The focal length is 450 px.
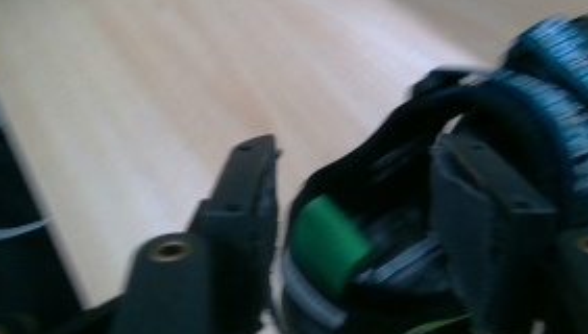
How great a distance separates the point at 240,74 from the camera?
0.265m

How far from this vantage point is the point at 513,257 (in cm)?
6.8

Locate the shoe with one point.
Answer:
(564, 107)

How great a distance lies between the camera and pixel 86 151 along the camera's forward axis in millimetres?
272

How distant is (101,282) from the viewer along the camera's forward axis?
0.233 m

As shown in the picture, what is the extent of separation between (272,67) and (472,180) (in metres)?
0.195

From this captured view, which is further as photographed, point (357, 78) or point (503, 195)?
point (357, 78)

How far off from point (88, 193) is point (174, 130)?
5.8 centimetres

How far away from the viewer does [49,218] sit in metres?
0.259

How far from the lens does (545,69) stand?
11.9cm

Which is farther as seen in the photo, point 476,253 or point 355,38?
point 355,38

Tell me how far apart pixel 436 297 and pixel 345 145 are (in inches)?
4.85

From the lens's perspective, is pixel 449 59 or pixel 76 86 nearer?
pixel 449 59

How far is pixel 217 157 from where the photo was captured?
246 millimetres

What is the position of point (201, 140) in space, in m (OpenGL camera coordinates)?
(-0.051, 0.015, -0.253)

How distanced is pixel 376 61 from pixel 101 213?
0.170 metres

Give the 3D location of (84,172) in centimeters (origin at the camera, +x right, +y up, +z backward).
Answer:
(-11.9, -0.3, -26.5)

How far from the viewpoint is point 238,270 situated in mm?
74
